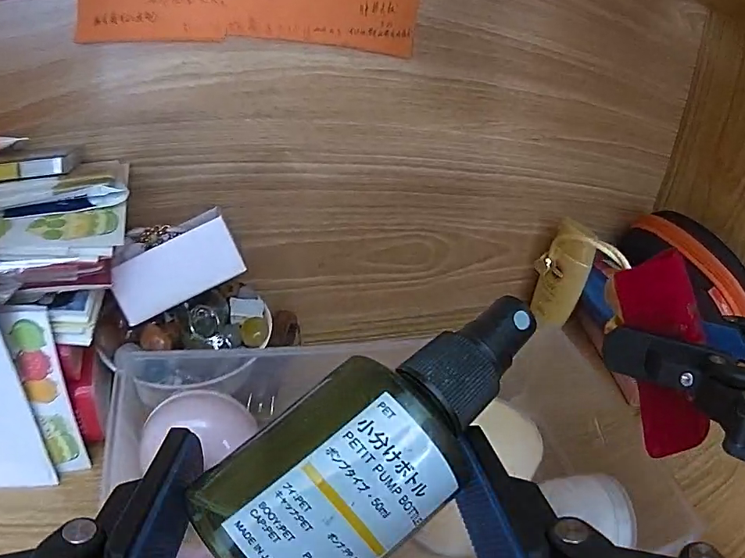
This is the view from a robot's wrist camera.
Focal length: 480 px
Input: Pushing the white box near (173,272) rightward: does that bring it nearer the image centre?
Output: yes
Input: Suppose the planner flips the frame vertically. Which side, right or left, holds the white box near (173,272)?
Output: left
